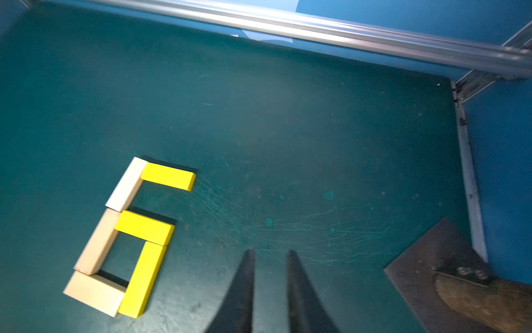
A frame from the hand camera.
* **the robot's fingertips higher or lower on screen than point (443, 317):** Higher.
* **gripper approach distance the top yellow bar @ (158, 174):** 0.231 meters.
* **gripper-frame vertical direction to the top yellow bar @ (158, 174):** Down.
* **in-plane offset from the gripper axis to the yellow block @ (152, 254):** 0.184 meters left / 0.173 meters down.
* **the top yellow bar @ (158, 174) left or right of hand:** Left.
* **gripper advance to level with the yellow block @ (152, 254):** 0.141 meters.
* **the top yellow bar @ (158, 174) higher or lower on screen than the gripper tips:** Higher.
